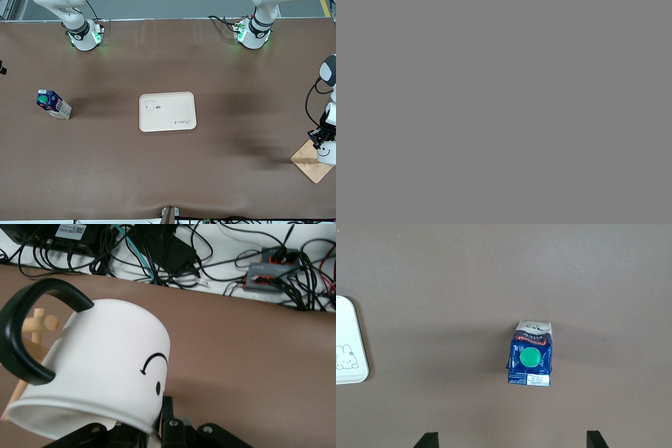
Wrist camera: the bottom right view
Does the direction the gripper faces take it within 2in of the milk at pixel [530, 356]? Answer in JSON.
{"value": true}
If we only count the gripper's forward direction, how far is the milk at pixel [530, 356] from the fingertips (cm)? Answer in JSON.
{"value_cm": 24}
